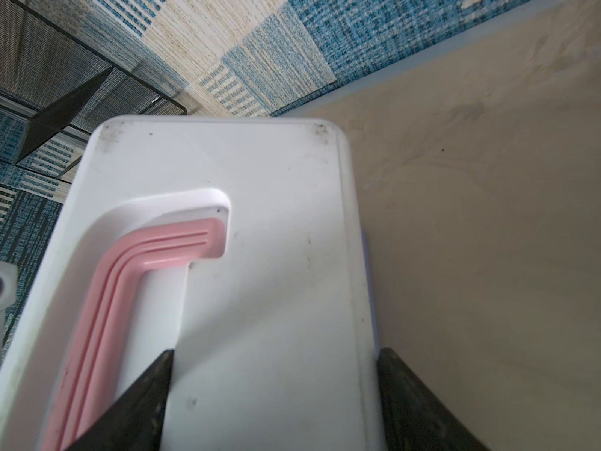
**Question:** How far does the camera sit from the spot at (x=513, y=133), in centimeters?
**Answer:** 20.3 cm

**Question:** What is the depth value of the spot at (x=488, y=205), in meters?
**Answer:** 0.197 m

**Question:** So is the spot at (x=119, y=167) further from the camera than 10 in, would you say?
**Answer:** no

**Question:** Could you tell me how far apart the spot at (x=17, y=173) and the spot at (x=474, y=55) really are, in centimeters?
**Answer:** 85.4 cm

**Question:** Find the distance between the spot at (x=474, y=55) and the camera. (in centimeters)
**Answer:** 23.9 cm

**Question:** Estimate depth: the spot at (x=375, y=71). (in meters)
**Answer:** 0.332 m

